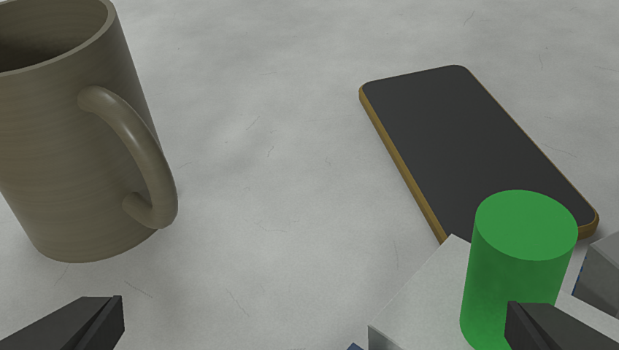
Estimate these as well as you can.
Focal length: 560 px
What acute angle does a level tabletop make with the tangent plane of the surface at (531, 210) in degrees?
0
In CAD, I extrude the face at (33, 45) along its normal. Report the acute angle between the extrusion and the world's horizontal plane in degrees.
0
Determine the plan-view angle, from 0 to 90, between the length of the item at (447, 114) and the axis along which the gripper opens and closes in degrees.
76
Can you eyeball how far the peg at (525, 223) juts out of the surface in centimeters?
4.8
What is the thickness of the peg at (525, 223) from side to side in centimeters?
2.6
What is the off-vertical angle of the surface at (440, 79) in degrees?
90
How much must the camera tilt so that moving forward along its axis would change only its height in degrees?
49
